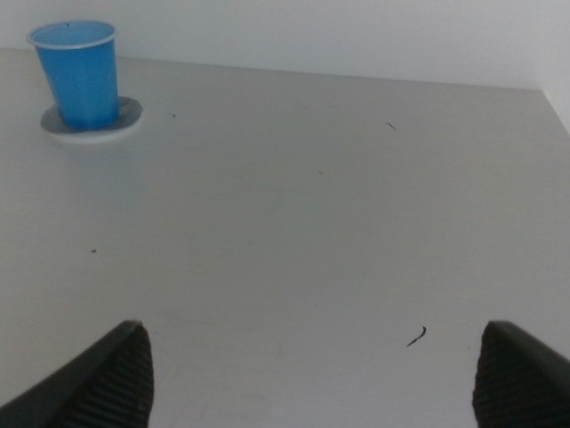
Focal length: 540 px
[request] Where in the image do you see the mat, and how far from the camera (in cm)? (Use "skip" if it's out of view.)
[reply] [130, 114], 51.5 centimetres
